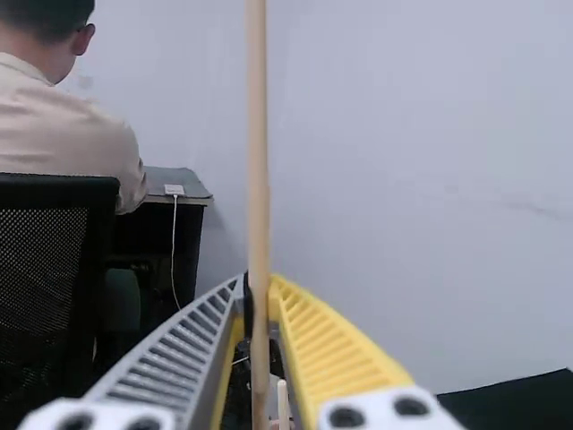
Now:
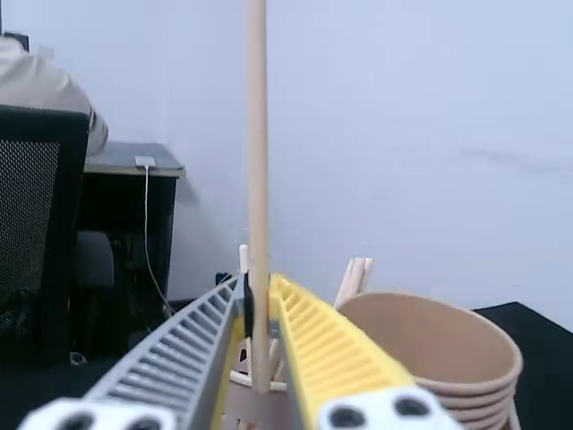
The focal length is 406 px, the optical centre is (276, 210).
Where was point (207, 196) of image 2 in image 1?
[234, 224]
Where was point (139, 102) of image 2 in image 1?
[170, 130]
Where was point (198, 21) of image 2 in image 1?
[231, 53]
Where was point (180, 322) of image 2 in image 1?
on the gripper
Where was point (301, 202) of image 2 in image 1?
[329, 240]
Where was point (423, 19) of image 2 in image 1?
[463, 66]
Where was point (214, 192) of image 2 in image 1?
[241, 220]
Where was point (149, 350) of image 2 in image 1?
on the gripper
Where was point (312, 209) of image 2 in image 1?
[340, 247]
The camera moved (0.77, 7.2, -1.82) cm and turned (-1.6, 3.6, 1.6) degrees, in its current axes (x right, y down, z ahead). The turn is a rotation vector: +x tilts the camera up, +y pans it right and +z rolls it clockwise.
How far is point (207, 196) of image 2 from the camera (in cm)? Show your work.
Match in image 1: (234, 224)
Lens distortion: small
Corrected for the turn = (234, 224) rotated by (1.6, -3.6, -1.6) degrees = (208, 214)
Shift in y = 214 - 196 = 18 px
Pixels from centre = 214 - 210 = 4 px
Depth = (focal length * move down - pixels from centre * move ahead) / shift = (406 * 7.2 - 4 * (-1.82)) / 18 = (2923.2 - (-7.28)) / 18 = 2930.48 / 18 = 162.8 cm
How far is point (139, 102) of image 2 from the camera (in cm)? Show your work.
Match in image 1: (170, 130)
Lens distortion: small
Corrected for the turn = (170, 130) rotated by (1.6, -3.6, -1.6) degrees = (139, 120)
Shift in y = 120 - 102 = 18 px
Pixels from centre = 120 - 210 = -90 px
Depth = (focal length * move down - pixels from centre * move ahead) / shift = (406 * 7.2 - (-90) * (-1.82)) / 18 = (2923.2 - 163.8) / 18 = 2759.4 / 18 = 153.3 cm
